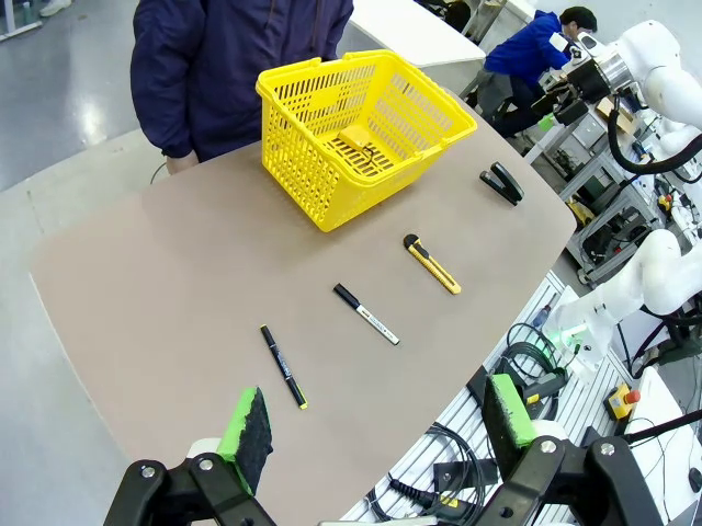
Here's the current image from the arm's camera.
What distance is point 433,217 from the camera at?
31.8 inches
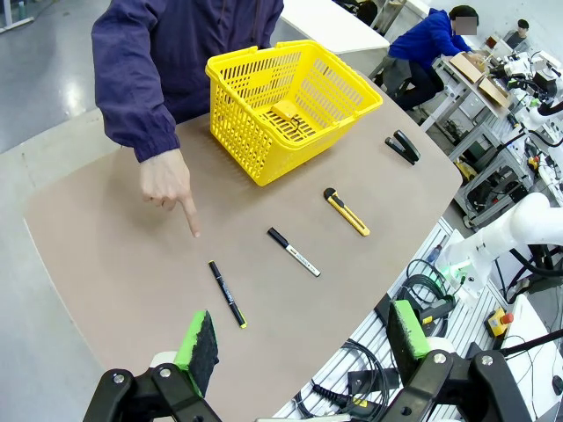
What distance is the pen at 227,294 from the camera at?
21.4 inches
